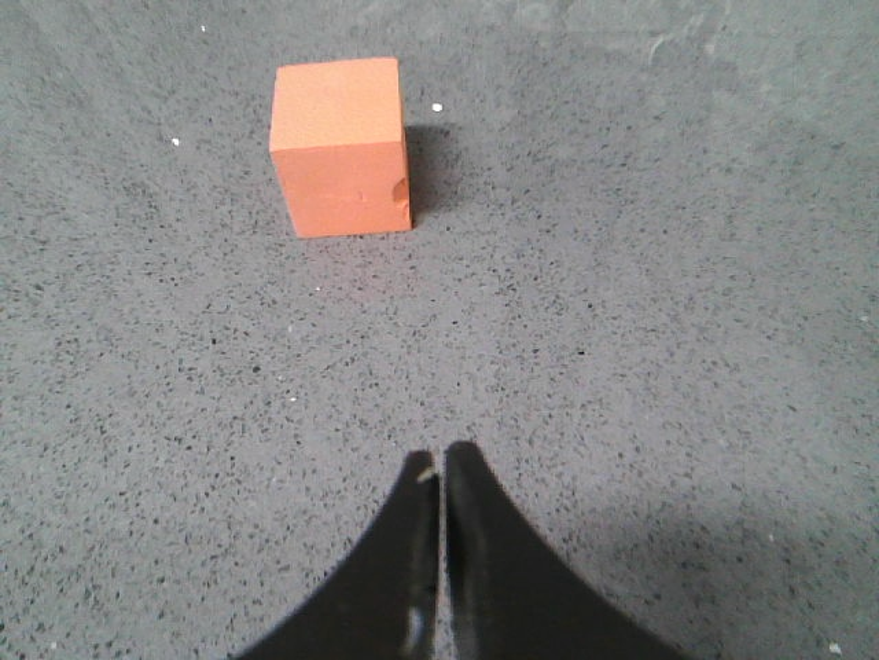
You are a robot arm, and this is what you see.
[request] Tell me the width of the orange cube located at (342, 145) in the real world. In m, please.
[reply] 0.060
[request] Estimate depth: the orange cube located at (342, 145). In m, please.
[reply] 0.300
